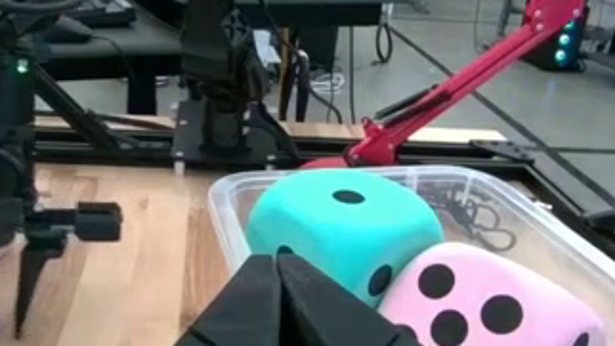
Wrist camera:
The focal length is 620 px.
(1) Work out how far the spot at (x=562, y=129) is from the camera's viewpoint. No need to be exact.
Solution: 367 cm
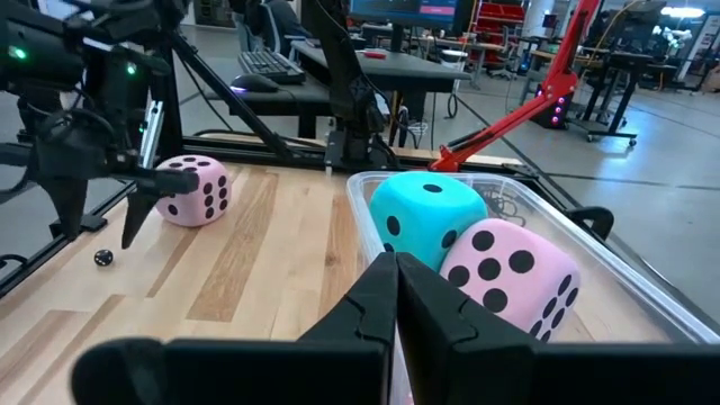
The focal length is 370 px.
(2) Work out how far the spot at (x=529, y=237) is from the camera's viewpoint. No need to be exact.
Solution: 26 cm
